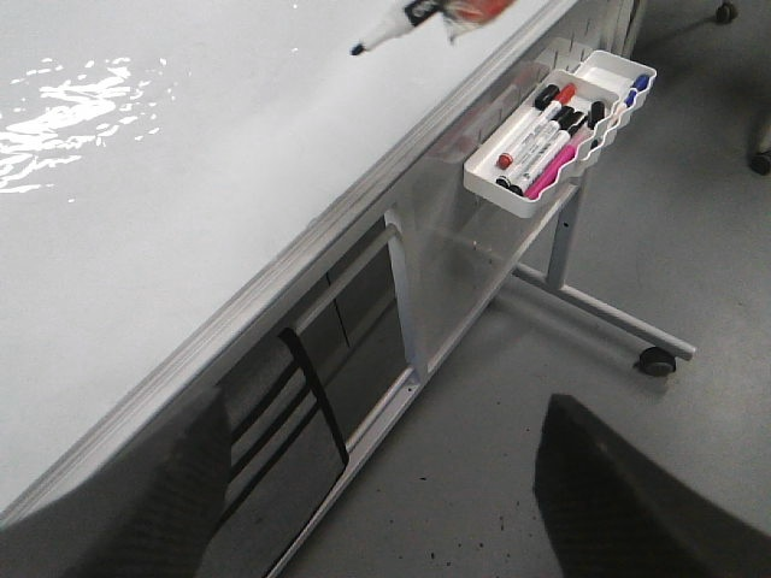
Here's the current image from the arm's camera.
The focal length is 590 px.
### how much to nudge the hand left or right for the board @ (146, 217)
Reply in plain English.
12.5 cm to the left.

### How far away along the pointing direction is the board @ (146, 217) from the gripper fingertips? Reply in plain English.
Something like 21.2 cm.

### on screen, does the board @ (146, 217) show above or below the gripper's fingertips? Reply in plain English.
In the picture, the board @ (146, 217) is above the gripper's fingertips.

